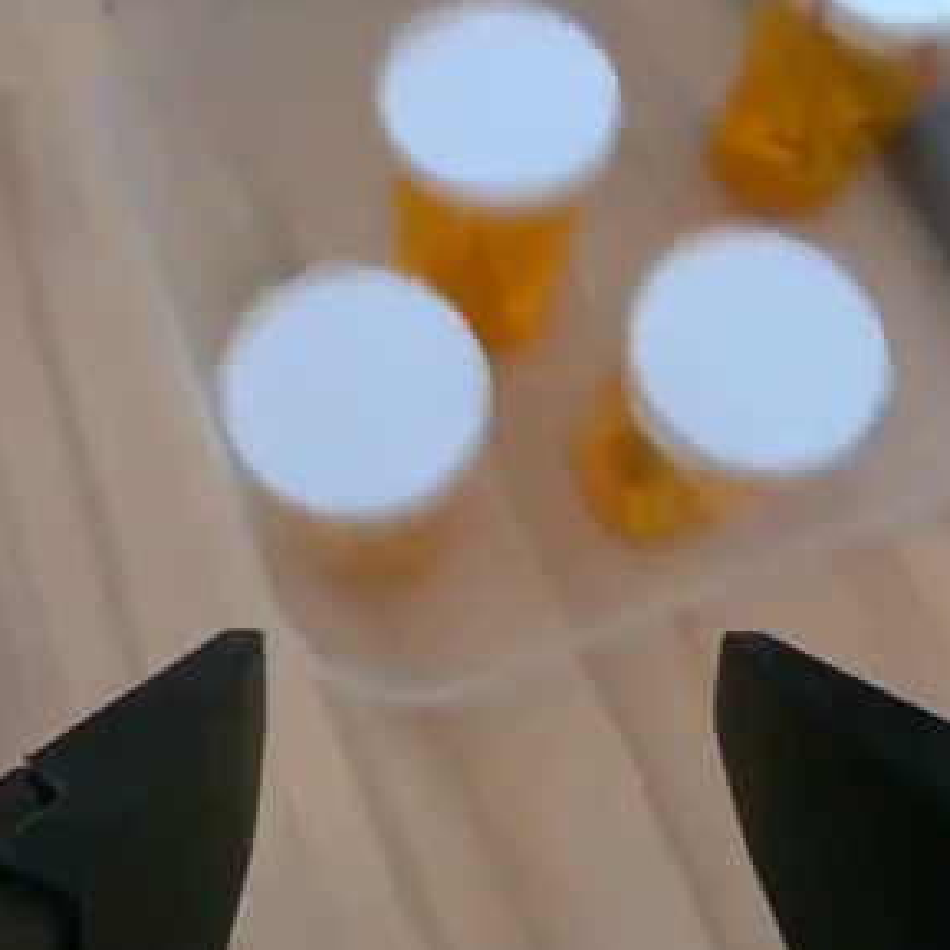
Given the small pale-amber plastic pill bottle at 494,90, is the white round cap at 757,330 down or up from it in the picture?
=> Down.
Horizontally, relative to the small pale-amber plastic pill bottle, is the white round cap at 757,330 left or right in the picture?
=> Right.
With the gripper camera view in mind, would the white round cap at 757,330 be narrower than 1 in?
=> No.
